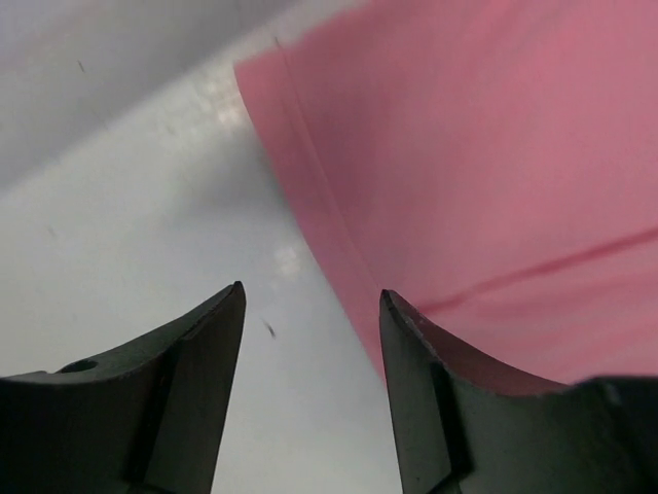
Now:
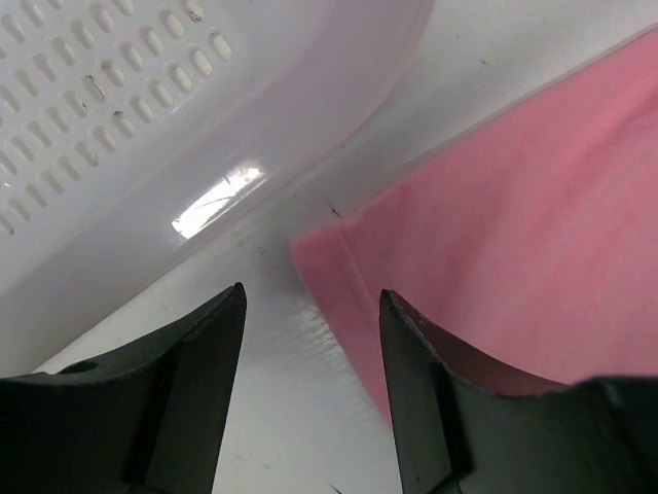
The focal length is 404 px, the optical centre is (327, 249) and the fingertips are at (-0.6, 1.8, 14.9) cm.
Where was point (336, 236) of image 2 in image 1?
[279, 64]
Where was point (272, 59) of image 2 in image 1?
out of view
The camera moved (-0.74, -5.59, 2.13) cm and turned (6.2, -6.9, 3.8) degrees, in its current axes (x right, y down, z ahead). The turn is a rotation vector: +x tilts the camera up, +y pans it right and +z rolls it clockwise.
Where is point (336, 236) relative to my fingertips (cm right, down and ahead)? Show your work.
In image 1: (279, 64)
Lens distortion: small
Corrected for the turn = (279, 64) rotated by (-6.2, 6.9, -3.8) degrees = (319, 118)
Shift in y = 118 - 236 = -118 px
Pixels from centre = 118 - 249 = -131 px
Depth = (focal length * move down - pixels from centre * move ahead) / shift = (404 * (-5.59) - (-131) * 2.13) / (-118) = (-2258.36 - (-279.03)) / (-118) = -1979.33 / (-118) = 16.8 cm
Right of the camera = (x - centre x) * depth / focal length = (336 - 327) * 16.8 / 404 = 0.4 cm
Down from the camera = (y - centre y) * depth / focal length = (236 - 249) * 16.8 / 404 = -0.5 cm
From the fingertips = (right, down, depth) - fingertips = (0.4, -0.5, 16.8) - (-0.6, 1.8, 14.9) = (1.0, -2.3, 1.9) cm
Between the fingers? no
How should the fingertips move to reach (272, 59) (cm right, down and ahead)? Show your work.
In image 1: out of view, so can't triangulate
Depth: about 15.2 cm
Right of the camera = (x - centre x) * depth / focal length = (272 - 327) * 15.2 / 404 = -2.1 cm
Down from the camera = (y - centre y) * depth / focal length = (59 - 249) * 15.2 / 404 = -7.1 cm
From the fingertips = (right, down, depth) - fingertips = (-2.1, -7.1, 15.2) - (-0.6, 1.8, 14.9) = (-1.5, -8.9, 0.3) cm
Between the fingers? no
